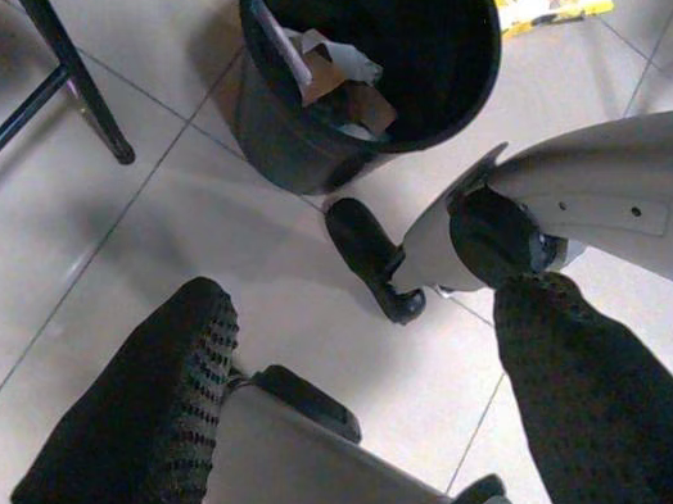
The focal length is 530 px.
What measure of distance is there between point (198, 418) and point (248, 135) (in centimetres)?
55.5

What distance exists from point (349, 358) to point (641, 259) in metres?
0.447

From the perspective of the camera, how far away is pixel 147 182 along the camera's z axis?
63.4cm

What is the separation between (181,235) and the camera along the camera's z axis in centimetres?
64.0

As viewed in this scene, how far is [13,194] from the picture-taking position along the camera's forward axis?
58.6 centimetres

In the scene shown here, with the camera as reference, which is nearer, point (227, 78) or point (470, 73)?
point (470, 73)

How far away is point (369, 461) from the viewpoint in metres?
0.201

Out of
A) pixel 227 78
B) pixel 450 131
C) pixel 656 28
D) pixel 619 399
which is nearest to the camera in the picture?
pixel 619 399

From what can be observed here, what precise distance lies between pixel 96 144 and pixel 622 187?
56.8cm

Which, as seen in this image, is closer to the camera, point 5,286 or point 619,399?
point 619,399

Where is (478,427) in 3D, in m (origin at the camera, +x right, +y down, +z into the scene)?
(0.194, 0.242, 0.717)

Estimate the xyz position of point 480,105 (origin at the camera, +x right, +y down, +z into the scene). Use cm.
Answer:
(13.8, -14.1, 50.8)

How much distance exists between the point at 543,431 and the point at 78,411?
0.069 meters

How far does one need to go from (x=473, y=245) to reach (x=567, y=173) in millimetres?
100

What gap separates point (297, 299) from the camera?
26.53 inches

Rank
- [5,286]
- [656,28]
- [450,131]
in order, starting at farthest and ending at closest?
1. [656,28]
2. [5,286]
3. [450,131]

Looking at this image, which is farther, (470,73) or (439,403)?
(439,403)

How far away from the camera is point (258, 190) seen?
2.218 feet

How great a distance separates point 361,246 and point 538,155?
36.1 cm

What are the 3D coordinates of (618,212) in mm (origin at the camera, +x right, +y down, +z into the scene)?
(146, -21, 274)

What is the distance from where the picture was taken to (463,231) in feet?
1.283

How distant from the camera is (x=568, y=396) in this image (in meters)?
0.076

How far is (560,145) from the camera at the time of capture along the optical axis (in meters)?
0.313
